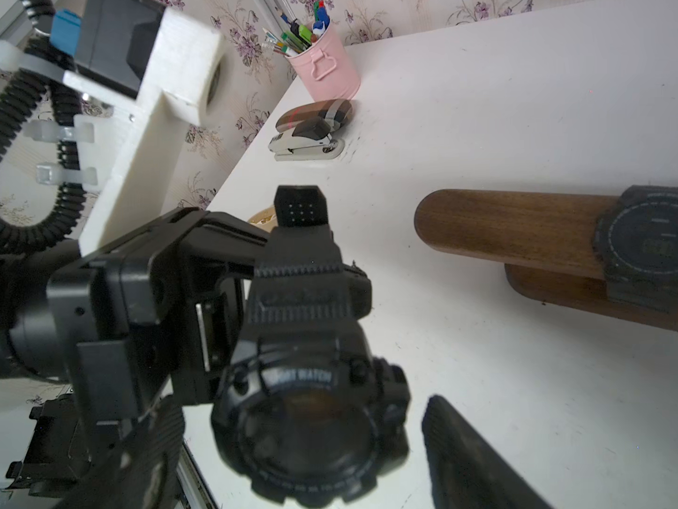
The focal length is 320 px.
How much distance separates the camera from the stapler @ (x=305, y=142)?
It's roughly 0.531 m from the lens.
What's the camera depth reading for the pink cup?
Close to 0.524 m.
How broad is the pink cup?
Around 0.084 m, I'd say.
